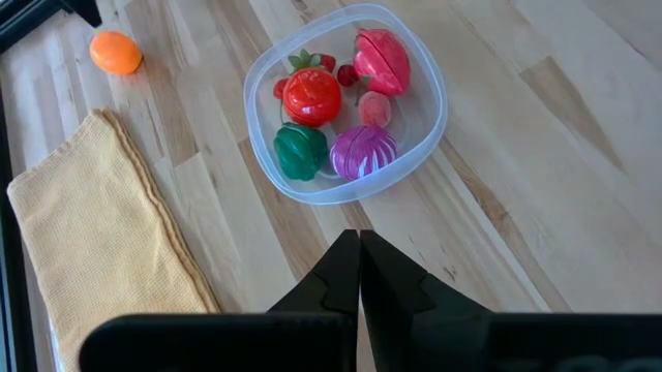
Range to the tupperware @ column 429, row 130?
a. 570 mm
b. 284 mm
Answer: b.
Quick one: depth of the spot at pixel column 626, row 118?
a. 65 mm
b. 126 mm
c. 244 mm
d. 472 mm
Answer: c.
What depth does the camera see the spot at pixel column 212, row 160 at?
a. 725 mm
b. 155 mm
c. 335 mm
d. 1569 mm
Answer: c.
